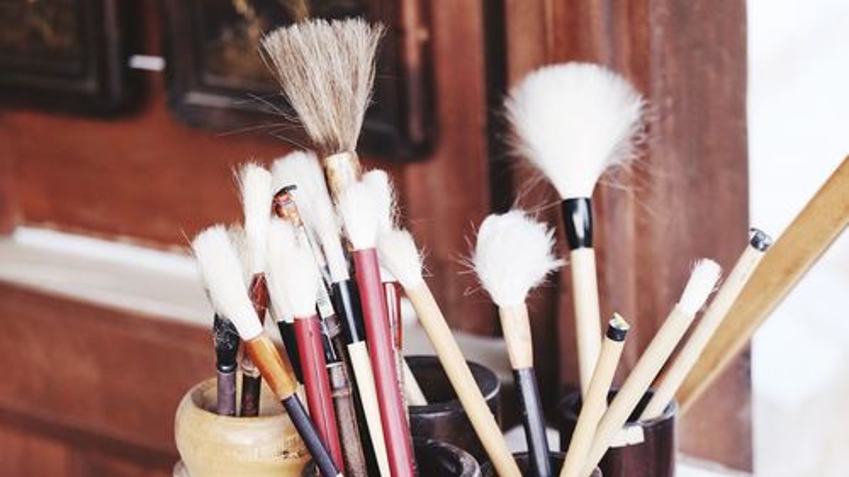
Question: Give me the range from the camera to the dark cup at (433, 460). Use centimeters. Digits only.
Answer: 108.6

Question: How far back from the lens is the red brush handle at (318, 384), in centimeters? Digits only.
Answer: 105.8

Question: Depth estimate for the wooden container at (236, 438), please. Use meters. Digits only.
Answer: 1.086

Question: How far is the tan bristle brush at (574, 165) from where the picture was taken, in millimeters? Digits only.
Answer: 1108

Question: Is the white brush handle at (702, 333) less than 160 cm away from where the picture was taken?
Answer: Yes.

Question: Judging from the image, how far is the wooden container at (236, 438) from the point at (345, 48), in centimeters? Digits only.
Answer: 21.7

